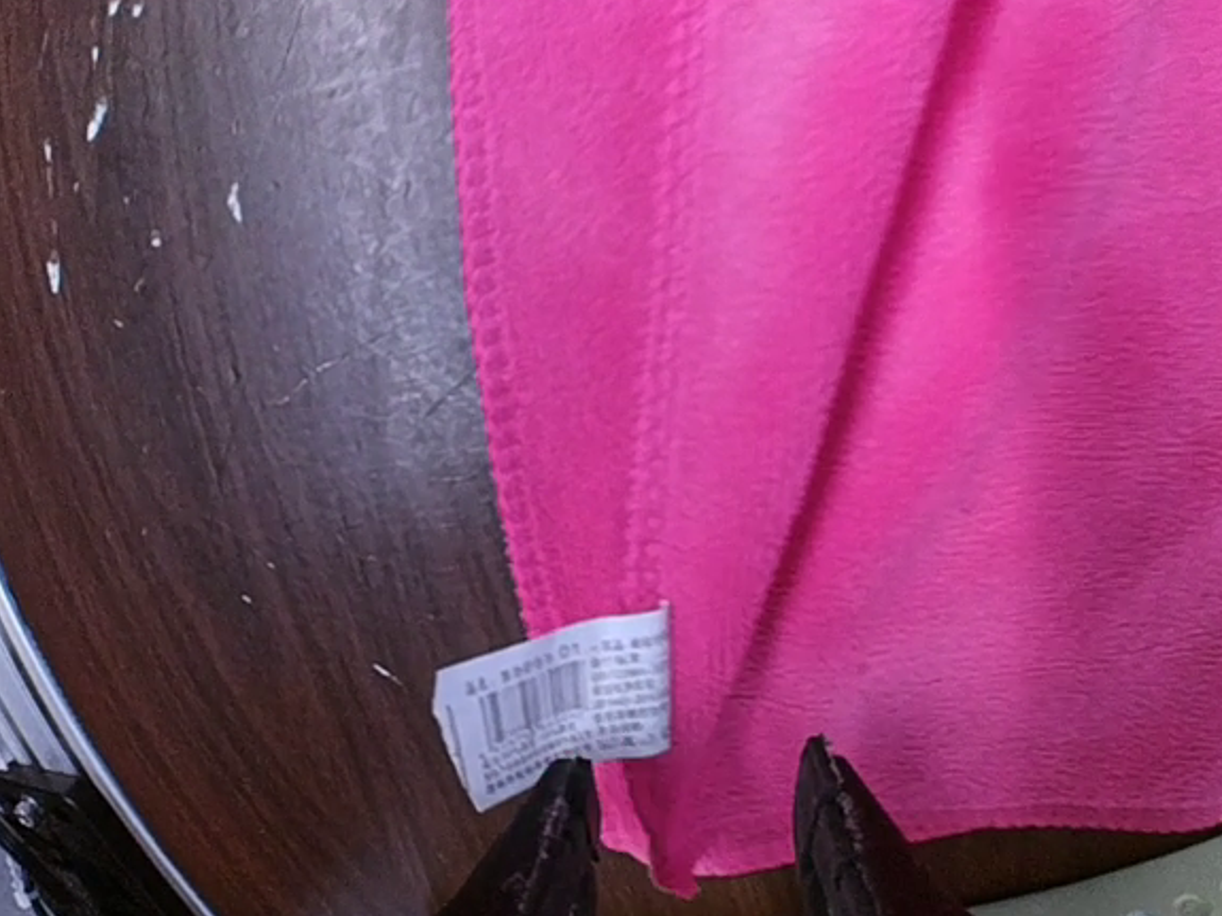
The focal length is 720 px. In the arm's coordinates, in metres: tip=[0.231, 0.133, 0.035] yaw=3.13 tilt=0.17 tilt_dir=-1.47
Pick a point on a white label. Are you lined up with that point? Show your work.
White label: pixel (559, 704)
Where the gripper would land: (699, 730)
Offset right in the image ≈ -0.018 m
Offset up in the image ≈ 0.015 m
Image right, in the arm's axes = (cos(yaw), sin(yaw)) = (cos(3.13), sin(3.13)) = (-1.000, 0.012)
Image up, in the arm's axes = (-sin(yaw), cos(yaw)) = (-0.012, -1.000)
Move = offset right × image right + offset up × image up = -0.018 × (-1.000, 0.012) + 0.015 × (-0.012, -1.000) = (0.018, -0.015) m
Target = tip + move = (0.231, 0.133) + (0.018, -0.015) = (0.249, 0.118) m
Length of the move = √(0.018² + (-0.015)²) = 0.023 m
Lined up (within 0.02 m)? 0.023 ≥ 0.02, so no
